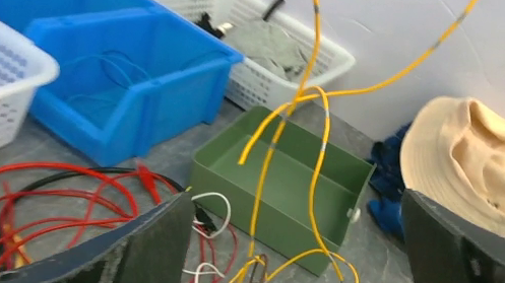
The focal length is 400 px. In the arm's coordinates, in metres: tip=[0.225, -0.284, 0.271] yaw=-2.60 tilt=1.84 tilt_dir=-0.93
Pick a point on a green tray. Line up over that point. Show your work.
Green tray: pixel (282, 221)
Where the gripper would land: below the picture
Error right in the picture ~ 0.053 m
Error up in the picture ~ 0.208 m
Picture right, in the arm's axes = (cos(yaw), sin(yaw)) = (cos(-2.60), sin(-2.60)) = (-0.857, -0.516)
Picture up, in the arm's axes = (-sin(yaw), cos(yaw)) = (0.516, -0.857)
Move = error right * picture right + error up * picture up = 0.053 * (-0.857, -0.516) + 0.208 * (0.516, -0.857) = (0.062, -0.206) m
Target = tip + move = (0.225, -0.284) + (0.062, -0.206) = (0.287, -0.490) m
Distance to move = sqrt(0.062**2 + (-0.206)**2) = 0.215 m
Lined up to begin with (within 0.02 m)? 0.215 >= 0.02, so no
